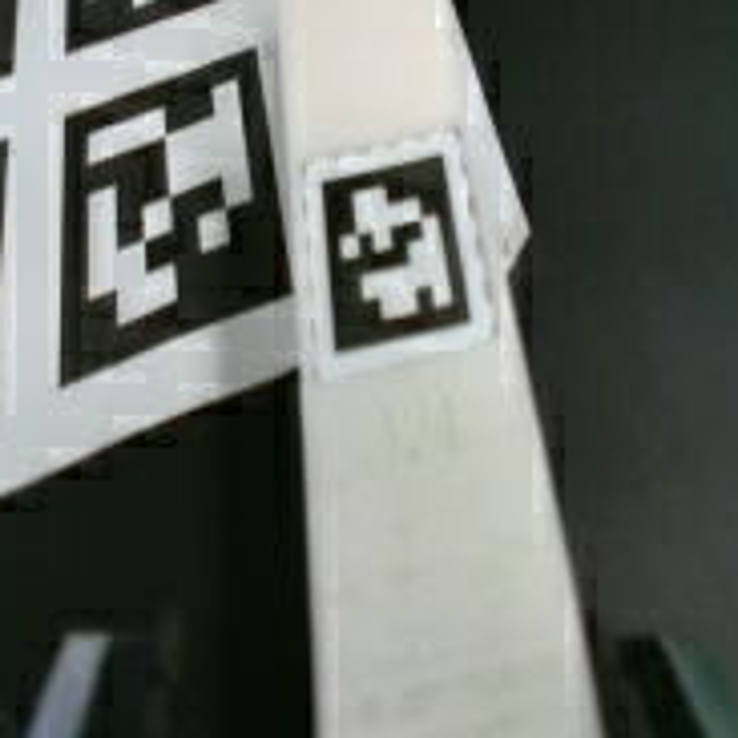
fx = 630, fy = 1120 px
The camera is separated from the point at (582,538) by 4.4 inches.
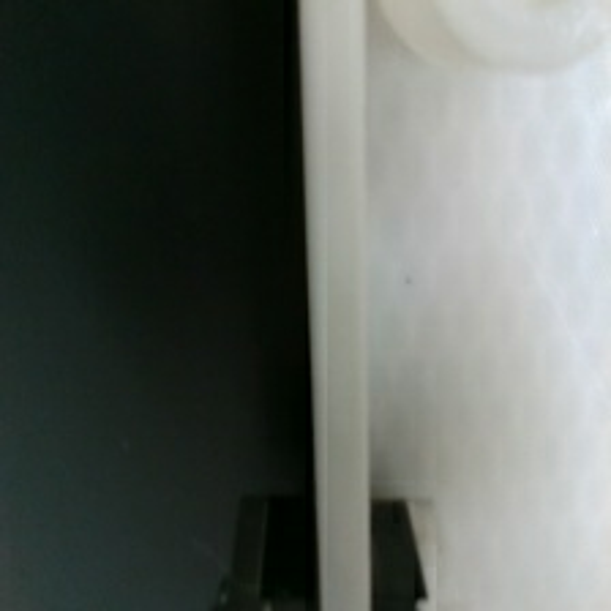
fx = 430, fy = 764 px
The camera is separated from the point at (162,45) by 3.0 inches.
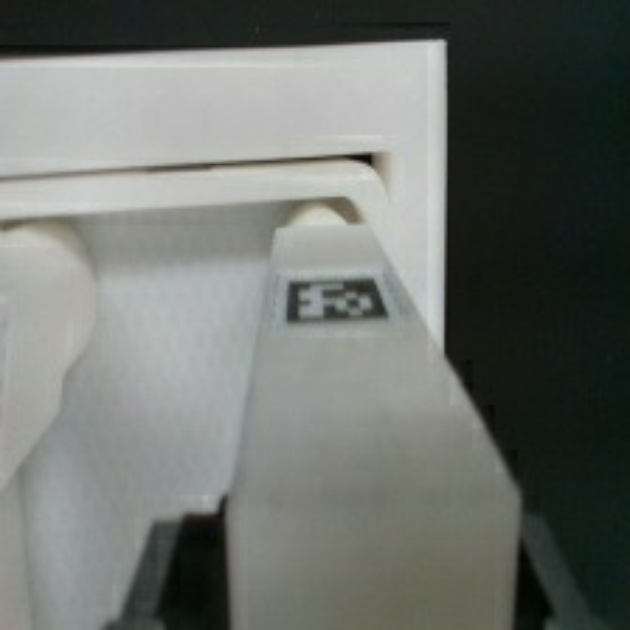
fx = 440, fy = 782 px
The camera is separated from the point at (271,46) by 6.9 inches.
